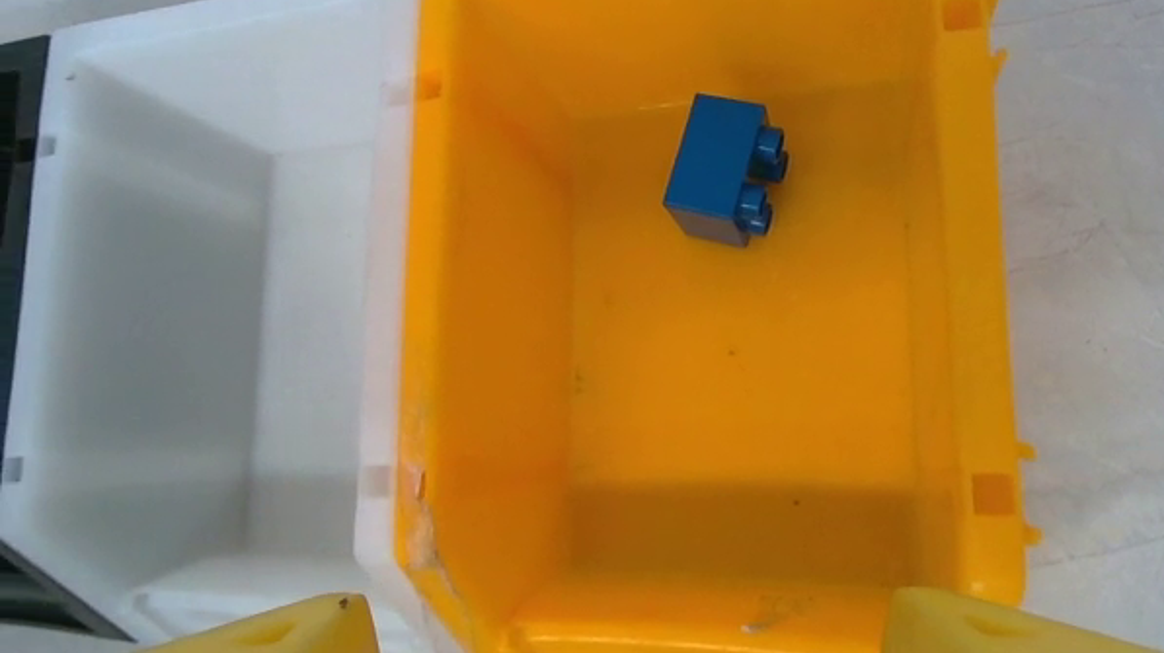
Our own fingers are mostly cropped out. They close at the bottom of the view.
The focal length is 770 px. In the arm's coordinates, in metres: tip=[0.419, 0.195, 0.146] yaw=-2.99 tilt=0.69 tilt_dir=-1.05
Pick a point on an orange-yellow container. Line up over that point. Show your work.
Orange-yellow container: pixel (486, 363)
Going straight down, the gripper lands at: (756, 544)
Gap right in the picture ≈ -0.056 m
Gap up in the picture ≈ 0.046 m
Picture right, in the arm's axes = (cos(yaw), sin(yaw)) = (cos(-2.99), sin(-2.99)) = (-0.989, -0.151)
Picture up, in the arm's axes = (-sin(yaw), cos(yaw)) = (0.151, -0.989)
Move = gap right × picture right + gap up × picture up = -0.056 × (-0.989, -0.151) + 0.046 × (0.151, -0.989) = (0.062, -0.037) m
Goal = tip + move = (0.419, 0.195) + (0.062, -0.037) = (0.481, 0.158) m
Length of the move = √(0.062² + (-0.037)²) = 0.072 m
Lined up already (within 0.02 m)? 0.072 ≥ 0.02, so no
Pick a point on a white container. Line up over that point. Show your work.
White container: pixel (324, 340)
Going straight down, the gripper lands at: (756, 544)
Gap right in the picture ≈ -0.146 m
Gap up in the picture ≈ 0.066 m
Picture right, in the arm's axes = (cos(yaw), sin(yaw)) = (cos(-2.99), sin(-2.99)) = (-0.989, -0.151)
Picture up, in the arm's axes = (-sin(yaw), cos(yaw)) = (0.151, -0.989)
Move = gap right × picture right + gap up × picture up = -0.146 × (-0.989, -0.151) + 0.066 × (0.151, -0.989) = (0.154, -0.043) m
Goal = tip + move = (0.419, 0.195) + (0.154, -0.043) = (0.573, 0.152) m
Length of the move = √(0.154² + (-0.043)²) = 0.160 m
Lined up already (within 0.02 m)? 0.160 ≥ 0.02, so no
